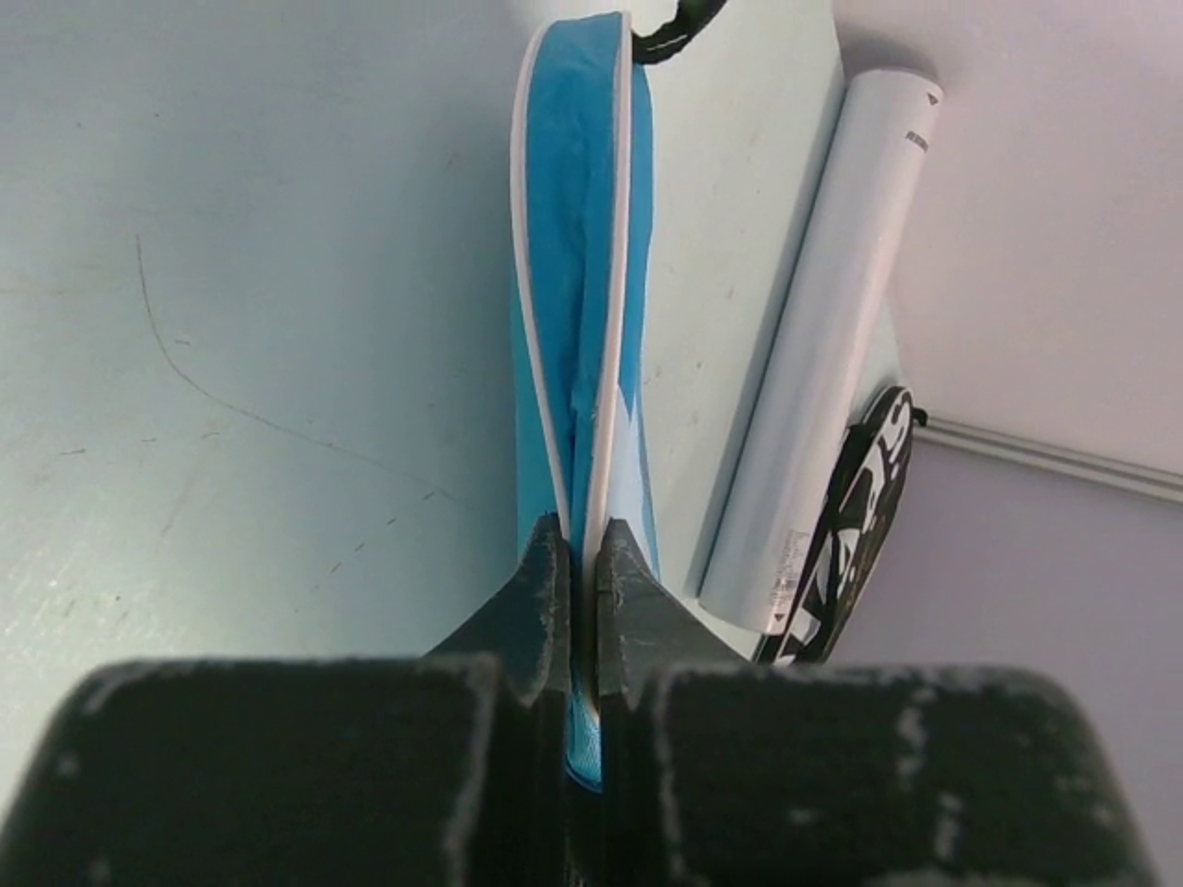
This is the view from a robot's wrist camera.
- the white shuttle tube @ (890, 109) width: 2.5 inches
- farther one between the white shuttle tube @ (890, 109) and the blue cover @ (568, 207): The white shuttle tube
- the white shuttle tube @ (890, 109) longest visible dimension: 15.5 inches
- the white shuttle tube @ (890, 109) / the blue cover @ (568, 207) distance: 17.1 inches
